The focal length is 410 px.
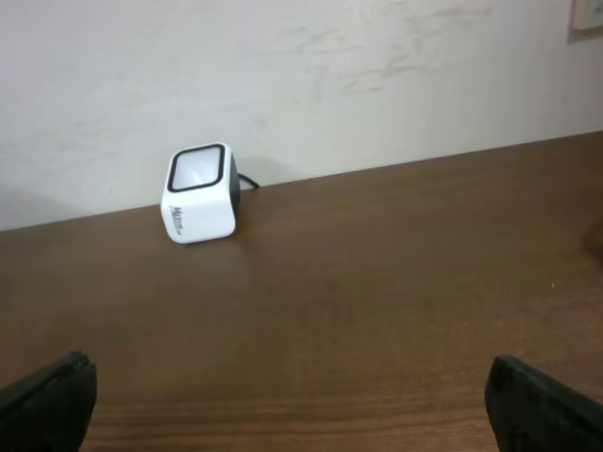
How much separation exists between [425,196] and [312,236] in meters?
0.154

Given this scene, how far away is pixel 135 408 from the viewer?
30.8 cm

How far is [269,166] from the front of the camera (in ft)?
2.053

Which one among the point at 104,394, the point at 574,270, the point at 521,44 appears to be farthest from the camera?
the point at 521,44

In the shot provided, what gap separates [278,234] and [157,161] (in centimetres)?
25.6

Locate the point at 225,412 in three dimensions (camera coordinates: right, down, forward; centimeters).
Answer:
(-5.5, 13.4, 29.1)

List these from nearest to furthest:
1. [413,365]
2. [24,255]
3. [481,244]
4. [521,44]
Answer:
[413,365]
[481,244]
[521,44]
[24,255]

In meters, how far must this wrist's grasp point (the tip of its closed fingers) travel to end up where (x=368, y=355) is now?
0.233

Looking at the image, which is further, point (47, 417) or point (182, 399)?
point (182, 399)

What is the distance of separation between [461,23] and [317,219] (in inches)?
12.24

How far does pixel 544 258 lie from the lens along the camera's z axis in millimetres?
372

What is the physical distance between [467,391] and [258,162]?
0.444m

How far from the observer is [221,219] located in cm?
50.4

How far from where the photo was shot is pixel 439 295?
0.356 meters

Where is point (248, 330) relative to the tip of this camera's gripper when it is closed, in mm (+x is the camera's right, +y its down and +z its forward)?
(-45, 59, 268)

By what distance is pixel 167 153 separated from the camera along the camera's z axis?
620 millimetres

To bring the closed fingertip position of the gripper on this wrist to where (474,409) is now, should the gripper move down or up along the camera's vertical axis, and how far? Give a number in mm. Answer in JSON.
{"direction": "down", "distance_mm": 82}

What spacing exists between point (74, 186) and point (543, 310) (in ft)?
2.171

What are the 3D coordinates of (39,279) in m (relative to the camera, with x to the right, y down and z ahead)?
(-0.341, 0.070, 0.517)

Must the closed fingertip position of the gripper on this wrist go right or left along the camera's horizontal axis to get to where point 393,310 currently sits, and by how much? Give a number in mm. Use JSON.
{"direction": "right", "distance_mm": 82}

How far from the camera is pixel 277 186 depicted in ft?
2.068

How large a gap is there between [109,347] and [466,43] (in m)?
0.552

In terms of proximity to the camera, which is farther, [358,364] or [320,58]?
[320,58]

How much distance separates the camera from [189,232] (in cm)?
51.2

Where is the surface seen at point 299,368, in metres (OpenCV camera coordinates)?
(-0.002, 0.110, 0.315)

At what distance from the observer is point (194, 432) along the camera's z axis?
282 mm
